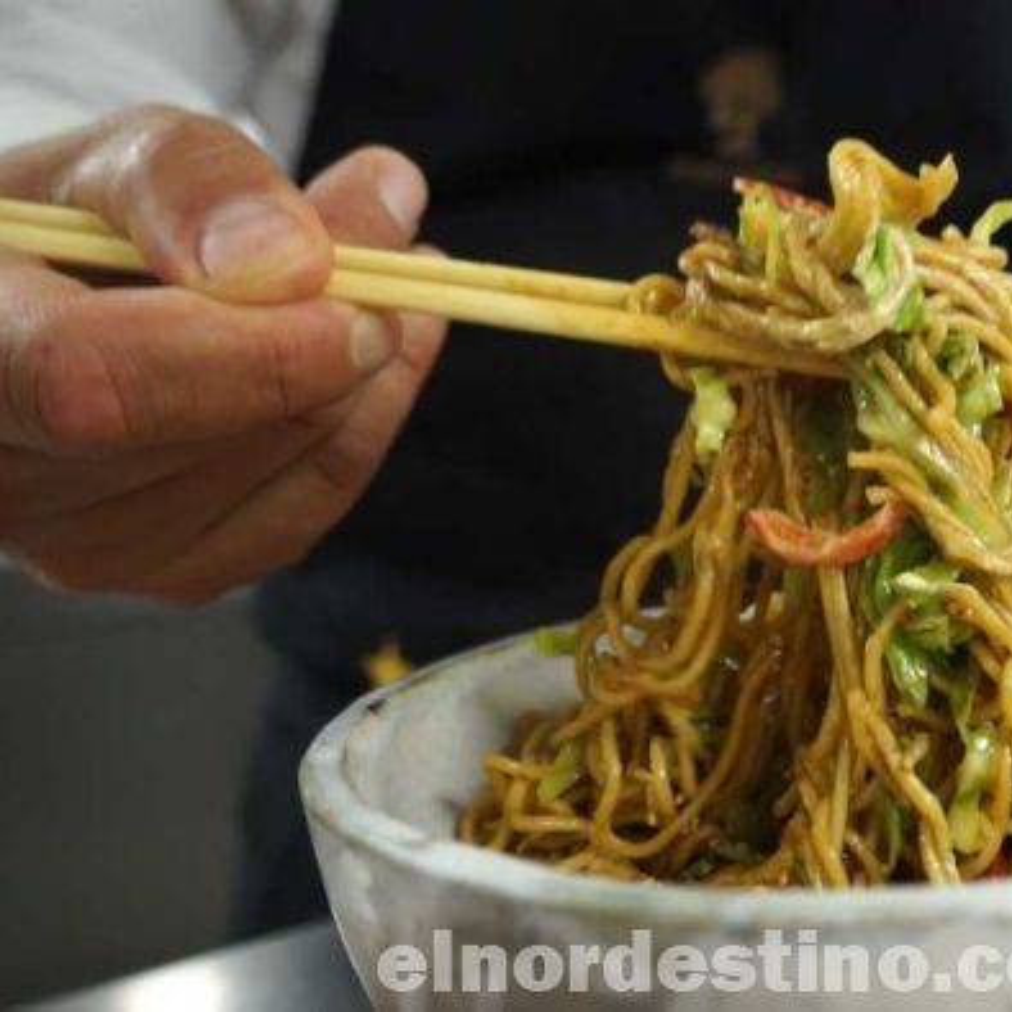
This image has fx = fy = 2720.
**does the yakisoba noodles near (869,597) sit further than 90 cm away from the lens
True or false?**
false

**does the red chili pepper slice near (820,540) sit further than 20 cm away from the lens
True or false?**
true

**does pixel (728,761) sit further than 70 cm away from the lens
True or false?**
false

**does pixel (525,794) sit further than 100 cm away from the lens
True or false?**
false

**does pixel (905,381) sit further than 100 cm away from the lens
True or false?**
false

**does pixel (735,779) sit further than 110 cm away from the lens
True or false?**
false

